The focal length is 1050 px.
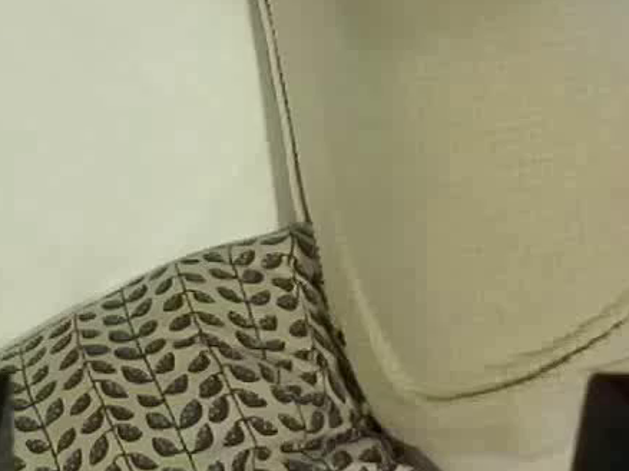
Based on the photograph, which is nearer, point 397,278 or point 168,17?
point 397,278

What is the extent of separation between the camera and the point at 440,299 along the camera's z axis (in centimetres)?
66.7

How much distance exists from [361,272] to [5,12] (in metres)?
0.322

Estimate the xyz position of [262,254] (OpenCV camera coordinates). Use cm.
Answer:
(-3.9, 1.4, 79.6)

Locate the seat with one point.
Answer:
(39, 75)

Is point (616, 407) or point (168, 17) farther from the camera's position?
point (168, 17)

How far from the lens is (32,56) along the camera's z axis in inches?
30.22

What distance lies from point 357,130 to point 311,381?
0.175m

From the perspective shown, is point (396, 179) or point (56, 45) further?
point (56, 45)

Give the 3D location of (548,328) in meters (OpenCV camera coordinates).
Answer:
(0.130, 0.055, 0.643)

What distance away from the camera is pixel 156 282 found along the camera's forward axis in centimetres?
77.3

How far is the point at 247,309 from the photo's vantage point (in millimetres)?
754

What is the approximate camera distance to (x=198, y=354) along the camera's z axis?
2.354ft

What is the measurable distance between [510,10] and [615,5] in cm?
5.2

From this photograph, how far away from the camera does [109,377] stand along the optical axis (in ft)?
2.333

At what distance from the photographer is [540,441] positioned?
65.5cm

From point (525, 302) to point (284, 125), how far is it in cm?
24.2

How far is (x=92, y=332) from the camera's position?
29.35 inches
